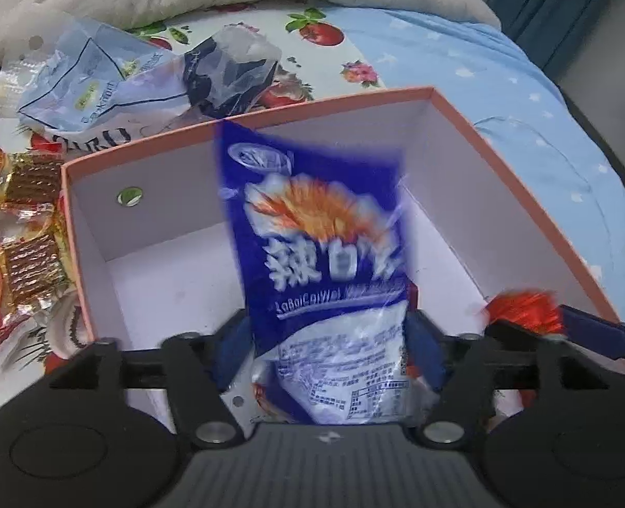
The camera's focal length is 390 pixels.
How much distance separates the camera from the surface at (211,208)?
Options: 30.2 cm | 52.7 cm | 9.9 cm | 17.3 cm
30.2 cm
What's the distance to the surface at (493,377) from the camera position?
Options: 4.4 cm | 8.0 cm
8.0 cm
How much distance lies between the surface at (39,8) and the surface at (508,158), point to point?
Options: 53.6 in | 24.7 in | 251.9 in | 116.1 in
24.7 in
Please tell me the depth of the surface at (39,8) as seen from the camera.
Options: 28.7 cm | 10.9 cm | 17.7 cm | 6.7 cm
28.7 cm
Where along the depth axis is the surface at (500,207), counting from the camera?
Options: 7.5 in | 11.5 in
11.5 in
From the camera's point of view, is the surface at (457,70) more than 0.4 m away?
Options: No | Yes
Yes
